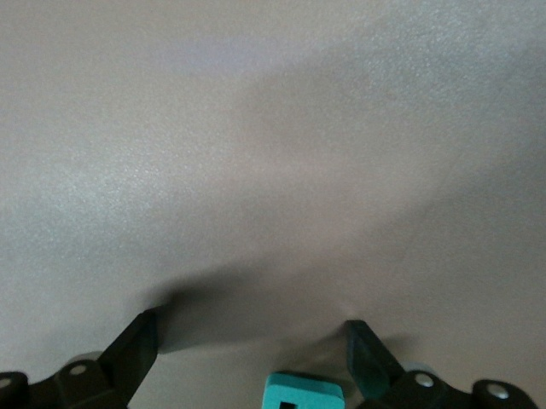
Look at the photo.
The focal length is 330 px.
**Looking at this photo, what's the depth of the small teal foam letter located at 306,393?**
Roughly 13.8 centimetres from the viewpoint.

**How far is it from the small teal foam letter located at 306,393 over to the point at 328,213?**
approx 7.7 centimetres

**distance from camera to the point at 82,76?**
Close to 12.4 centimetres.

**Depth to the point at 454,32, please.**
The point at 454,32 sits about 11.4 centimetres away.

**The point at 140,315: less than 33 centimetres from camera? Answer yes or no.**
yes

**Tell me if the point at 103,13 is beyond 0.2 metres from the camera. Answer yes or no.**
no

